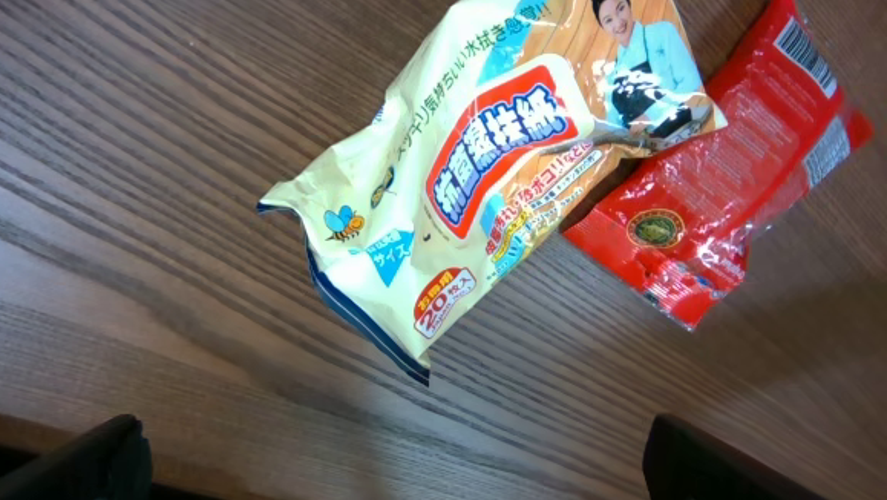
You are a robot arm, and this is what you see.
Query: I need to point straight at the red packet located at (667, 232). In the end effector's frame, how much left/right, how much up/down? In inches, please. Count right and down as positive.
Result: 5.8, 1.2
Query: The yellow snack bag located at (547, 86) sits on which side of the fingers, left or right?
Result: right
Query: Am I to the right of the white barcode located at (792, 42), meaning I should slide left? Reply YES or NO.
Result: NO
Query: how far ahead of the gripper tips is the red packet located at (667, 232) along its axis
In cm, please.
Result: 18.1
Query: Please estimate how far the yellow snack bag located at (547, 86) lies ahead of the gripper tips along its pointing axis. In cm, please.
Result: 15.2
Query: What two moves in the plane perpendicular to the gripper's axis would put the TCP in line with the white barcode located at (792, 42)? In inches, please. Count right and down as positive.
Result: 7.8, -2.5
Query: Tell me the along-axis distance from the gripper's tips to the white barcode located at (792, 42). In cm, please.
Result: 20.1
